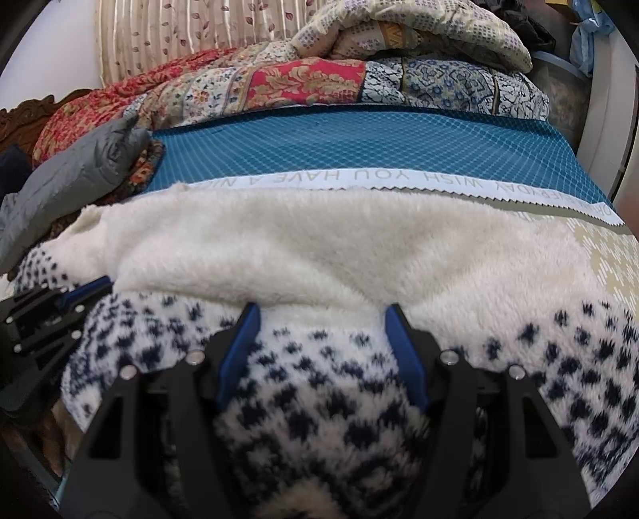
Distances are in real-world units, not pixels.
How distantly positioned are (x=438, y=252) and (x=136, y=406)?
0.148 meters

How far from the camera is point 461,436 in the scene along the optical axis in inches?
1.67

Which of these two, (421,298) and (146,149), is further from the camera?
(146,149)

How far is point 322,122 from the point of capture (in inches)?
17.93

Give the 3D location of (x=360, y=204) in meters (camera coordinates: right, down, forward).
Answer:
(0.020, -0.026, 0.127)

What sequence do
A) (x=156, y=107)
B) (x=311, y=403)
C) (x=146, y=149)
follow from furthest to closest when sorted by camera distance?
(x=156, y=107) > (x=146, y=149) > (x=311, y=403)

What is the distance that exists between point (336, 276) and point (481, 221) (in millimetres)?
93

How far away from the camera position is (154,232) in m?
0.144

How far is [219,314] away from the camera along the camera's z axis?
4.62 inches

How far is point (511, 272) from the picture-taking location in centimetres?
10.5

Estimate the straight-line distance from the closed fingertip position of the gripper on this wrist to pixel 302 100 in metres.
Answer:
0.527

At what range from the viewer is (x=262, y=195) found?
13.7 centimetres

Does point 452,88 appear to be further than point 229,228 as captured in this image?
Yes

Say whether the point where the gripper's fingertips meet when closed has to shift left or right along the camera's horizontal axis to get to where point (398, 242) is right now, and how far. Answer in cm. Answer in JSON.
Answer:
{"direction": "right", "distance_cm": 3.9}

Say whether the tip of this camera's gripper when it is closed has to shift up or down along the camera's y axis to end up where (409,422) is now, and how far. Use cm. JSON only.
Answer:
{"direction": "down", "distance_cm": 2.5}

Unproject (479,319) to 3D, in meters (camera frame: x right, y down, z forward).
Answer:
(0.074, 0.031, 0.097)

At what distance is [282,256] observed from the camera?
0.126 meters

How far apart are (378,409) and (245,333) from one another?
0.061m

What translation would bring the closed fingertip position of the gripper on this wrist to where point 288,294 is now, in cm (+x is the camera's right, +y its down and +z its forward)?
(-1.8, -1.7, -1.1)

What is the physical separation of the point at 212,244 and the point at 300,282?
56 millimetres

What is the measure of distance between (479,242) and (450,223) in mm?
21

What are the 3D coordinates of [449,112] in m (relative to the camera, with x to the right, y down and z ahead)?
(0.300, -0.335, 0.459)

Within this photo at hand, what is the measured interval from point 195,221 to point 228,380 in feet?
0.346

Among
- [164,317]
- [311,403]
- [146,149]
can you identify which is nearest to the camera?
[311,403]

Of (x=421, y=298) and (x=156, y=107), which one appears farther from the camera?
(x=156, y=107)

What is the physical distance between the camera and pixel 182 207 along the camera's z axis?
14.7 cm

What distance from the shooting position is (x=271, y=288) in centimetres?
11.8
